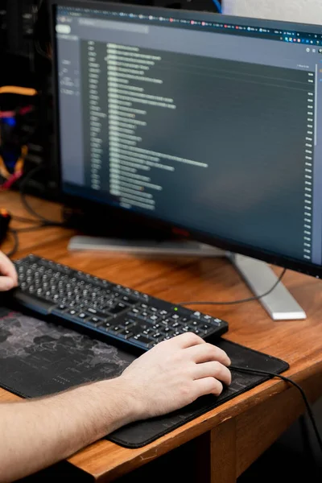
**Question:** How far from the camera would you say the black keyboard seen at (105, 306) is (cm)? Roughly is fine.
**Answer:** about 200 cm

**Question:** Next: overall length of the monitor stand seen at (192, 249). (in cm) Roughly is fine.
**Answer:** about 45 cm

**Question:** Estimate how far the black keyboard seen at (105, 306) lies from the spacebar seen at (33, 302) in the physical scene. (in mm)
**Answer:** about 128 mm

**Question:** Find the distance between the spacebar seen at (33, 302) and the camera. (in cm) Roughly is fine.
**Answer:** about 203 cm

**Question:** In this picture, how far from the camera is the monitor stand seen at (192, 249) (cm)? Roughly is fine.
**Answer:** about 229 cm

